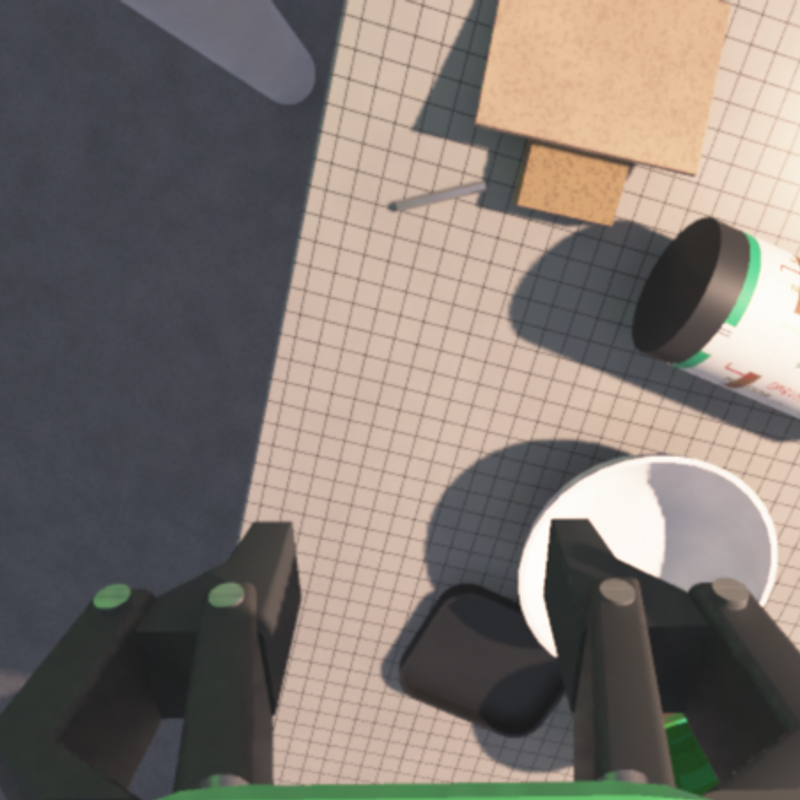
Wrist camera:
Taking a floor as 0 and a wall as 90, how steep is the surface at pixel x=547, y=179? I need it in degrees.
0 degrees.
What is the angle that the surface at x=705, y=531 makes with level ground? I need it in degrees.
40 degrees.
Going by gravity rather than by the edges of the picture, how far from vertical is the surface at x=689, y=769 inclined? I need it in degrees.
2 degrees.
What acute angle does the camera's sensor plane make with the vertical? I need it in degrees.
72 degrees.
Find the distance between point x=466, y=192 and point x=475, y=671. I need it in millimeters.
296mm.
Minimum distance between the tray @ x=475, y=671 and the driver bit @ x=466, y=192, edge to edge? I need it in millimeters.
223mm.
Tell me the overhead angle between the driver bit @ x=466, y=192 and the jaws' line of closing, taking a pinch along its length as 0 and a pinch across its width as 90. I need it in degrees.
12 degrees.
